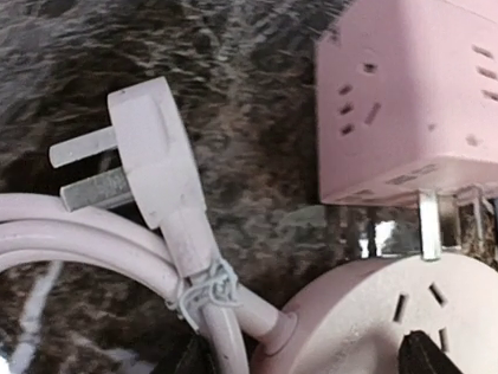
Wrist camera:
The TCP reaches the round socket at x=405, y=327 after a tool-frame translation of 2.5 cm right, 0.2 cm up and 0.6 cm forward.
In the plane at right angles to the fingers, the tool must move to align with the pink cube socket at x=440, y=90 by 2.9 cm right and 6.1 cm up.
